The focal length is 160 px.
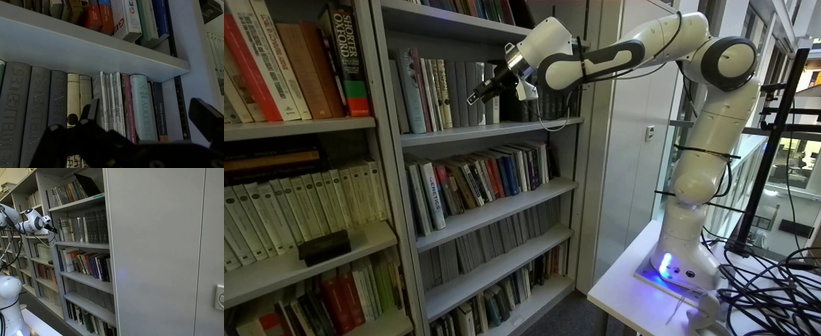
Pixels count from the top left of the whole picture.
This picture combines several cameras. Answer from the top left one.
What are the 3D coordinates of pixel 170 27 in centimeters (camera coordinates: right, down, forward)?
(15.6, -15.1, 43.9)

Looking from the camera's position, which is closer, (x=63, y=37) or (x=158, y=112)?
(x=63, y=37)

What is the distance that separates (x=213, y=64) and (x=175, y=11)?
0.180 meters

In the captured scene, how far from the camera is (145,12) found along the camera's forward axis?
437 millimetres

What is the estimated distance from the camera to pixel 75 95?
14.13 inches

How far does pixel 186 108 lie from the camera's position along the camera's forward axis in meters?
0.367

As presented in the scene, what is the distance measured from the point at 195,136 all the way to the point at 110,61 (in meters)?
0.234

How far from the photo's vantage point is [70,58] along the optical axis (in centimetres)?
30.4

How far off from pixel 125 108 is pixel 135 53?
0.401 feet

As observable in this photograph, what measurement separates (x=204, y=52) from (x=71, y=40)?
0.288 m

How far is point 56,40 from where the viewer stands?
0.806 ft

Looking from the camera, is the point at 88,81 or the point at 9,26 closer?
the point at 9,26

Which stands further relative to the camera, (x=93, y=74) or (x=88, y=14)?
(x=88, y=14)

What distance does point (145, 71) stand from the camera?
0.367 meters

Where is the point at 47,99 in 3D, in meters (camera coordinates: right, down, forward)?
(-0.129, 0.032, 0.329)

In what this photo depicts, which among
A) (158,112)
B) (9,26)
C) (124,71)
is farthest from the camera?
(158,112)

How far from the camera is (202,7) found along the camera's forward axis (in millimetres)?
573

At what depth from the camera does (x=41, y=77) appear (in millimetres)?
334

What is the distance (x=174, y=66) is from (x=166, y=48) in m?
0.115

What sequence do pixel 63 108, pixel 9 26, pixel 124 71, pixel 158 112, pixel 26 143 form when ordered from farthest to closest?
pixel 158 112 > pixel 124 71 > pixel 63 108 > pixel 26 143 > pixel 9 26

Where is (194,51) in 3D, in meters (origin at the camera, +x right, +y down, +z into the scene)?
(0.188, -0.073, 0.373)

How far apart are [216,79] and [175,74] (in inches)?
3.27

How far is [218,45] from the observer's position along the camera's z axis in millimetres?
797
